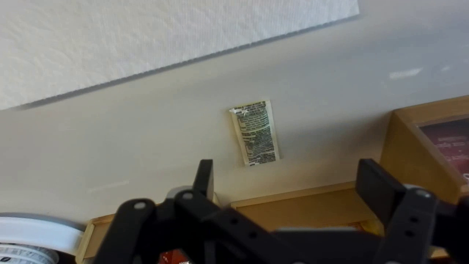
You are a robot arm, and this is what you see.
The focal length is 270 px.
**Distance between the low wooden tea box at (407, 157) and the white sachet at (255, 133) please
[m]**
0.138 m

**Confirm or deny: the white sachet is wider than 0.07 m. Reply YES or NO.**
NO

